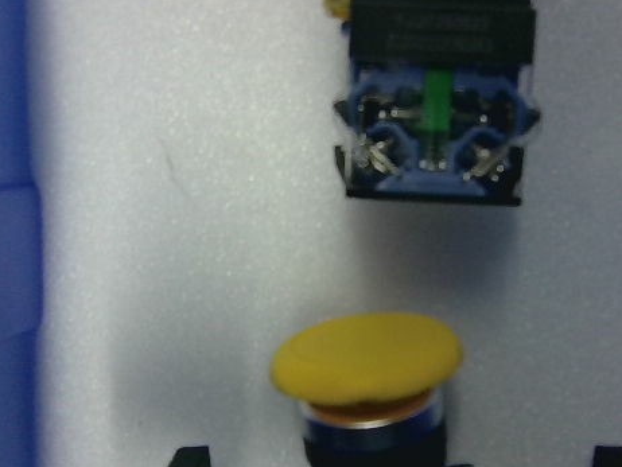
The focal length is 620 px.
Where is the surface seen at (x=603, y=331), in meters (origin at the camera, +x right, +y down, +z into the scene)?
(0.079, 0.027, 0.162)

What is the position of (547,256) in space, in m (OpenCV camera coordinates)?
(0.063, 0.006, 0.162)

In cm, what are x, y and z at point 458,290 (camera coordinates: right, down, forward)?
(4.0, 1.5, 16.5)

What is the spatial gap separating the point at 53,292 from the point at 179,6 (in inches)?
3.30

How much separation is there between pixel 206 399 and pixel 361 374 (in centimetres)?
5.8

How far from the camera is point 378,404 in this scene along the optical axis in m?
0.135

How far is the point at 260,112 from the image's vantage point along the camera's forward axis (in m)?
0.166

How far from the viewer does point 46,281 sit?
175 millimetres

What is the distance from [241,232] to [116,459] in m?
0.073

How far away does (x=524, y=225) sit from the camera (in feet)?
0.530

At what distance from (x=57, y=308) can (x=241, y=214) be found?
0.186 ft

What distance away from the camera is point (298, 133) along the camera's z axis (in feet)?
0.542

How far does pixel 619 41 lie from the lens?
6.05 inches

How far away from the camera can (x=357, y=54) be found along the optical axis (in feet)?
0.388

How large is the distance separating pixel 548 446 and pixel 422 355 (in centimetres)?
5.5

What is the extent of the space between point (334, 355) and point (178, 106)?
7.7cm

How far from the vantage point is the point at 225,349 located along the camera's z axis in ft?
0.569

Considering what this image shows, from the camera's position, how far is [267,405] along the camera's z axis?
6.86 inches
